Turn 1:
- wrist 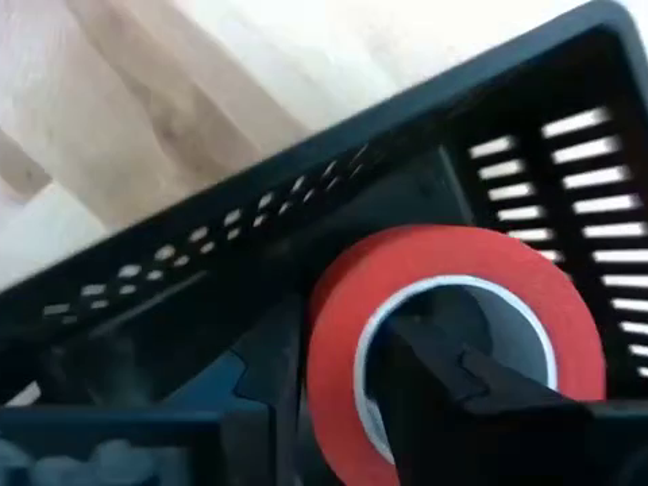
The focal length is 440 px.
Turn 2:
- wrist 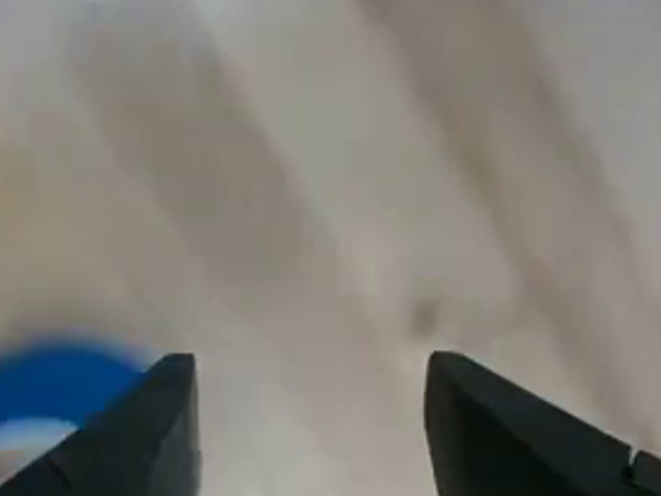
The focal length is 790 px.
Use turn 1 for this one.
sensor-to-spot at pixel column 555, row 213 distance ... 11.9 centimetres
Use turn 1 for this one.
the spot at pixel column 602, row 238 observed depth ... 11.1 centimetres
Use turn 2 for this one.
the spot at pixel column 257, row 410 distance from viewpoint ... 18.1 centimetres
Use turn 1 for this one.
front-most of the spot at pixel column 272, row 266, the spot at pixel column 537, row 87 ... the spot at pixel column 537, row 87
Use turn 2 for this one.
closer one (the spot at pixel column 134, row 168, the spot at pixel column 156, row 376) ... the spot at pixel column 156, row 376
